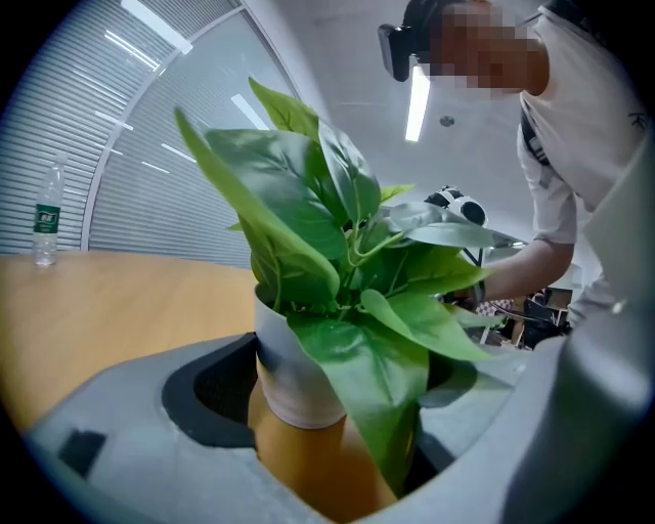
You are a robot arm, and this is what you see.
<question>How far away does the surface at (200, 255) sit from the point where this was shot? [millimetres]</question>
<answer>753 mm</answer>
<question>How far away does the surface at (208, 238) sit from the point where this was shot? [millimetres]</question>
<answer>790 mm</answer>
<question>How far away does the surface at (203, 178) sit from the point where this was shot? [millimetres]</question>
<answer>655 mm</answer>
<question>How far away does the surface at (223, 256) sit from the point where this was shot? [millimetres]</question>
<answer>926 mm</answer>
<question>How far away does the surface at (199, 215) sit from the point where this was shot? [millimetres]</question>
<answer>699 mm</answer>
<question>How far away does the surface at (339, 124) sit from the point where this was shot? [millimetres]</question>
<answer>2264 mm</answer>
